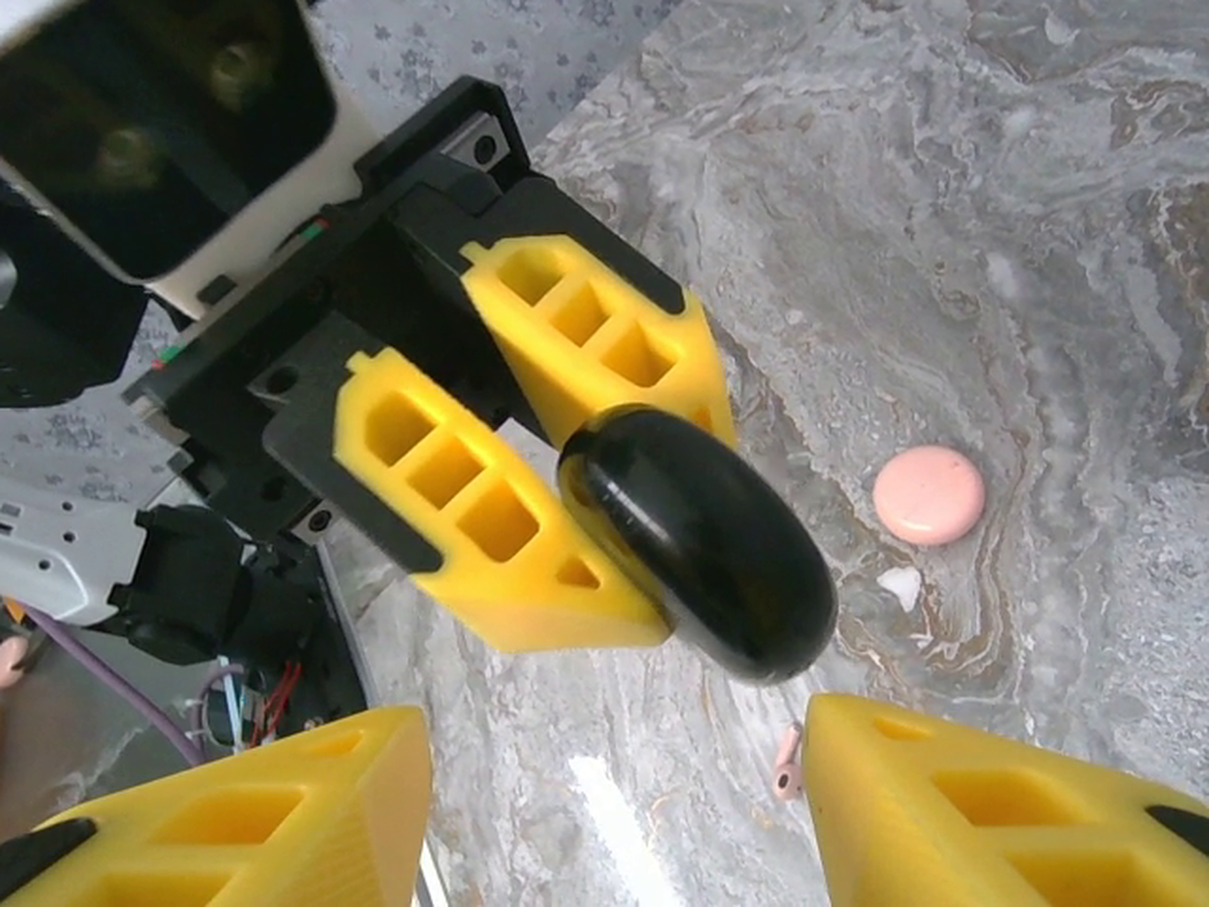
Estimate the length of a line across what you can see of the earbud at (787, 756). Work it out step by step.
Real size ≈ 3.1 cm
Endpoints: (787, 730), (787, 800)
Size in the image = 800 - 730 = 70 px
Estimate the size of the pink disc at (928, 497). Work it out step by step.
Real size ≈ 4.8 cm
Endpoints: (928, 446), (928, 545)
Size in the image = 545 - 446 = 99 px
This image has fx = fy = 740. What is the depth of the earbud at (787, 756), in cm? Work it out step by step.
Depth = focal length · real size / size in the image = 740 · 3.1 / 70 = 32.8 cm
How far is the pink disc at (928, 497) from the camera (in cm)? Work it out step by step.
Depth = focal length · real size / size in the image = 740 · 4.8 / 99 = 35.9 cm
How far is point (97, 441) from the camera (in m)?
0.719
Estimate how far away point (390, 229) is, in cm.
13.8
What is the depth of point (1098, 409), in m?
0.342
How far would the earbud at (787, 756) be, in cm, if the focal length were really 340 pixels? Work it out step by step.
Depth = focal length · real size / size in the image = 340 · 3.1 / 70 = 15.1 cm
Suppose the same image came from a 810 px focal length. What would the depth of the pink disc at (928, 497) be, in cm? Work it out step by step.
Depth = focal length · real size / size in the image = 810 · 4.8 / 99 = 39.3 cm
